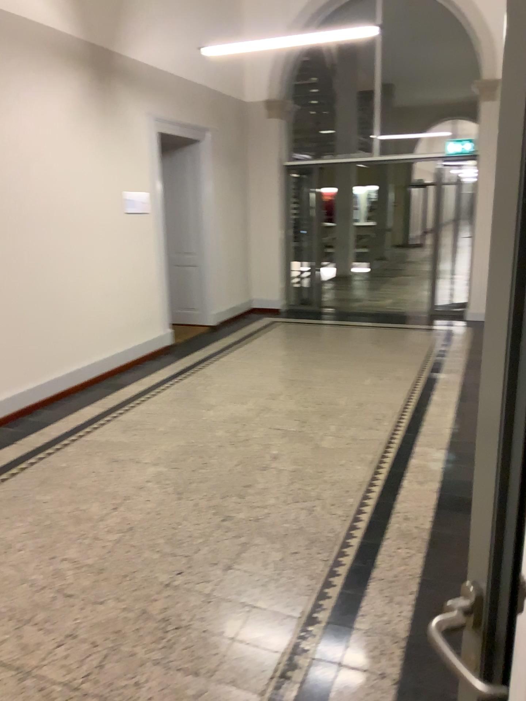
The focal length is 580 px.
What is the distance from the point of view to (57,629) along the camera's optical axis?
7.31 feet

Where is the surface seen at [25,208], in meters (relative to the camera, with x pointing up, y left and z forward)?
(1.06, 1.86, 4.55)

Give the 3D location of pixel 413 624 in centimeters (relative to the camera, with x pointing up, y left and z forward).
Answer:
(-107, -58, 220)

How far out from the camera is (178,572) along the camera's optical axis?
2566 millimetres

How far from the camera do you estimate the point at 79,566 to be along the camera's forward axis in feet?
8.59

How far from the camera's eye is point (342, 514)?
303 centimetres

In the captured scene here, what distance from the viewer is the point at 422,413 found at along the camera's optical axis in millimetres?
4391

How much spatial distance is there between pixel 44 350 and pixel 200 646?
131 inches

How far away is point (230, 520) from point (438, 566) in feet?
3.41

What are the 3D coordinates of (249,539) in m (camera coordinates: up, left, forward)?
(-0.95, 0.06, 2.81)

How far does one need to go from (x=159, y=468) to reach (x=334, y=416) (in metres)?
1.45

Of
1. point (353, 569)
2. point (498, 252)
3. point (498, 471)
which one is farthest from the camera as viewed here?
point (353, 569)

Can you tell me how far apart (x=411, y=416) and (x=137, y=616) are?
2.66m

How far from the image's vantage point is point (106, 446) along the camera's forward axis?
12.8 feet

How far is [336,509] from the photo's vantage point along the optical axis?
3078 mm

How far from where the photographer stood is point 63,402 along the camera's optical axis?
15.6ft

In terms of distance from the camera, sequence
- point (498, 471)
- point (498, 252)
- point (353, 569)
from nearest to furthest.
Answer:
point (498, 252)
point (498, 471)
point (353, 569)

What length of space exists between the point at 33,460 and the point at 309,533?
6.32 ft

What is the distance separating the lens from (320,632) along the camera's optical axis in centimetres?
219

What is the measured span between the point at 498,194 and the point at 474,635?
23.5 inches

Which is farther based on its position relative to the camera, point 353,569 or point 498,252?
point 353,569
